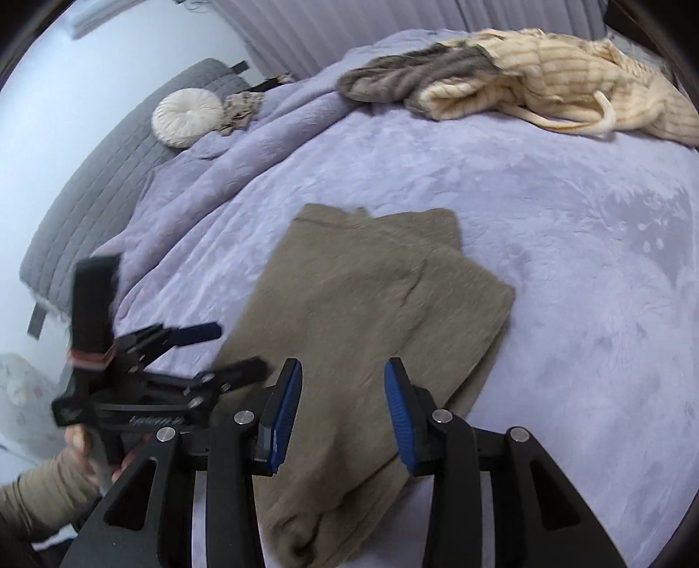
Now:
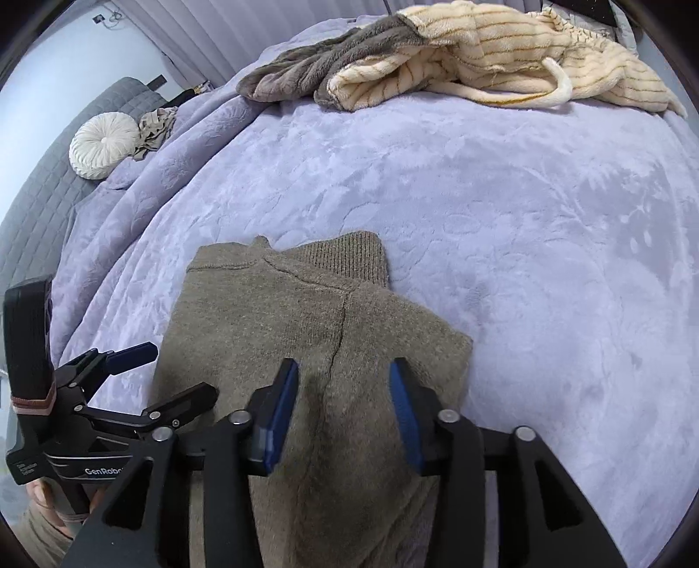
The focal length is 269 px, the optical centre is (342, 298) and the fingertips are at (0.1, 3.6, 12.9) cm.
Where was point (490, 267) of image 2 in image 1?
[532, 243]
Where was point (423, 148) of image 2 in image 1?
[492, 157]
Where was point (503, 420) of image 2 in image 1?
[530, 363]
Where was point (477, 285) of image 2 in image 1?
[522, 254]
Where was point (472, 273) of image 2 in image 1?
[519, 245]
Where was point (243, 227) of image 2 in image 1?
[344, 198]
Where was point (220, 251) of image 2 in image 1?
[327, 211]
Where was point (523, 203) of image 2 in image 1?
[561, 204]
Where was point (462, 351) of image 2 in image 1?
[506, 298]
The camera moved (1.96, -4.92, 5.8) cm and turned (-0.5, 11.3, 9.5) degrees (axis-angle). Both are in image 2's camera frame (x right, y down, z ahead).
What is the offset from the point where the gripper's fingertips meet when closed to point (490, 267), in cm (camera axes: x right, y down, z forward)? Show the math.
Match in image 1: (532, 243)
Lens distortion: too large to triangulate
Depth by eye ≈ 14.0 cm
Right of the camera ≈ 8.7 cm
Down from the camera ≈ -1.9 cm
From the fingertips = (right, down, depth) - fingertips = (8.7, -1.9, 14.0) - (0.1, 3.6, 12.9) = (8.6, -5.5, 1.1) cm
Between the fingers? no
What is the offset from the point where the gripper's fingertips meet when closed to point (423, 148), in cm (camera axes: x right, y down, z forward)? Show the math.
Match in image 1: (492, 157)
Lens distortion: too large to triangulate
Depth by eye ≈ 18.3 cm
Right of the camera ≈ 6.5 cm
Down from the camera ≈ -12.0 cm
From the fingertips = (right, down, depth) - fingertips = (6.5, -12.0, 18.3) - (0.1, 3.6, 12.9) = (6.4, -15.6, 5.4) cm
Between the fingers? no
